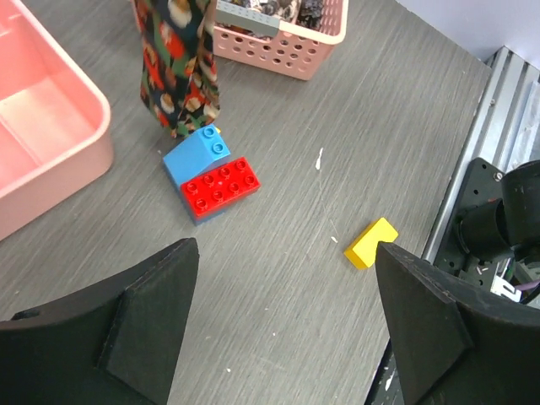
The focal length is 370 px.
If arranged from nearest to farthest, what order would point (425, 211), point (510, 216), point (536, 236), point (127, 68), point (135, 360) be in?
point (135, 360) < point (536, 236) < point (510, 216) < point (127, 68) < point (425, 211)

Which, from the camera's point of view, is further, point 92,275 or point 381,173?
point 381,173

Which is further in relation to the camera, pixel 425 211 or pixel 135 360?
pixel 425 211

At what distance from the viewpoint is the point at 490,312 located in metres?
0.07

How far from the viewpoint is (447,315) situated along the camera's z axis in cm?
8.0

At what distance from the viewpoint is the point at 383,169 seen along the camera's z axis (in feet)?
1.36

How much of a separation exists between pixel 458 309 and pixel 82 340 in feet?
0.25

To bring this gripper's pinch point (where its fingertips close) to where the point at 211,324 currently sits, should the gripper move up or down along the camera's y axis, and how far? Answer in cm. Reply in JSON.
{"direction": "down", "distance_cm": 9.0}

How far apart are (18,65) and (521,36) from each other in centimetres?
61.6

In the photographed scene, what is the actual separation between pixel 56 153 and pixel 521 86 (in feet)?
1.96

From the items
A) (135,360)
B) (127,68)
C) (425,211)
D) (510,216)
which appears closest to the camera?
(135,360)

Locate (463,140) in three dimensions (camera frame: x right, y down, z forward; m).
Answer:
(0.250, -0.080, 0.455)

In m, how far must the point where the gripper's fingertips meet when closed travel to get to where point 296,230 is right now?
0.22

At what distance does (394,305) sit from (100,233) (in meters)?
0.28

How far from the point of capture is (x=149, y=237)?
1.104 feet

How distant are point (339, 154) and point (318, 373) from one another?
0.743ft

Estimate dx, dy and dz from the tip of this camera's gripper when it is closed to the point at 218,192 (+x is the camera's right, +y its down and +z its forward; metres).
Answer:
(-0.050, -0.027, 0.171)

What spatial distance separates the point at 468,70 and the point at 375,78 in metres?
0.16

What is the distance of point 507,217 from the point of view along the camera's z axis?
31.3 cm

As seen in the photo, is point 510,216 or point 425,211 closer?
point 510,216

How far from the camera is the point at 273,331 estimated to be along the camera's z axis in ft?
1.10

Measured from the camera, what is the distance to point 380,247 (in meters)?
0.14

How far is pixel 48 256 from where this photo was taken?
1.031ft

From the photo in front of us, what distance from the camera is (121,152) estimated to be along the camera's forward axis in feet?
1.16

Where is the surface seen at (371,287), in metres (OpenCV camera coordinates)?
(0.105, 0.087, 0.370)

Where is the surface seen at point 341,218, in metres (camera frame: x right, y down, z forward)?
(0.076, 0.018, 0.384)

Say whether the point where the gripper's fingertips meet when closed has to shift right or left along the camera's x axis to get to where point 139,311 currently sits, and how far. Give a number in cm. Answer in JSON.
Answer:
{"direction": "left", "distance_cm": 3.9}
